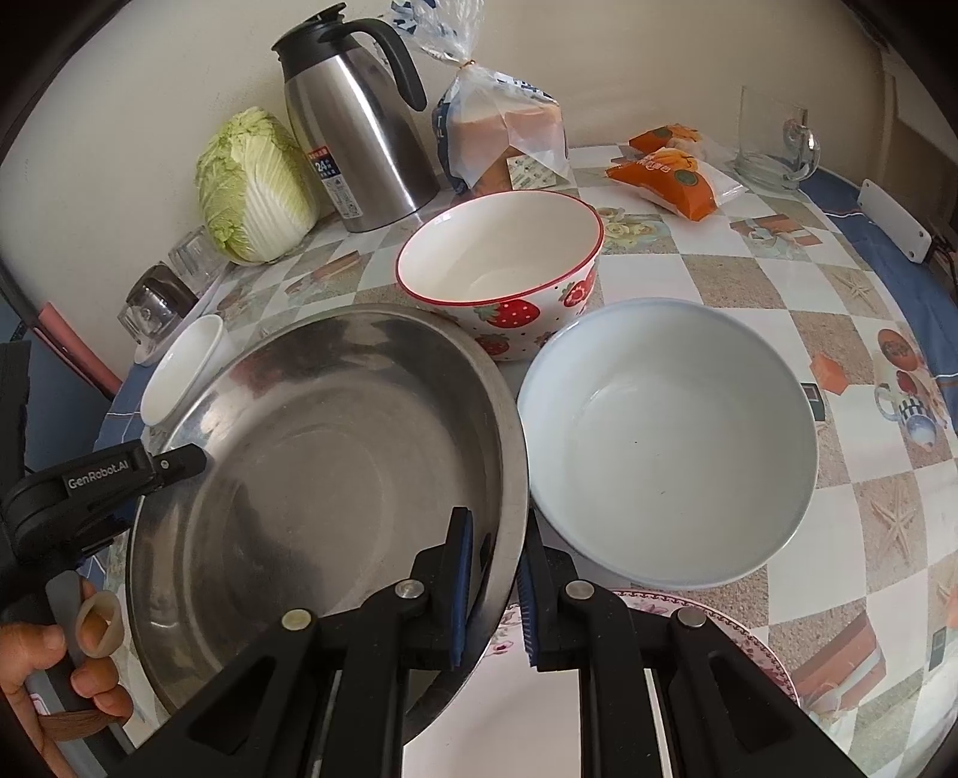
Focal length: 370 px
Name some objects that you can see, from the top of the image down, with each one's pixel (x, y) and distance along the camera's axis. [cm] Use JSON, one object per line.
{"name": "orange snack package", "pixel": [651, 141], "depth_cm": 28.4}
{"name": "orange snack package", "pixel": [671, 178], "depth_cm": 22.5}
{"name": "clear glass mug", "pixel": [196, 259], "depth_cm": 42.7}
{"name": "strawberry patterned bowl", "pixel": [512, 269], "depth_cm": 25.2}
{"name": "small white bowl", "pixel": [194, 359], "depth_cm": 26.8}
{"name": "white bowl", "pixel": [669, 445], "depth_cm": 14.8}

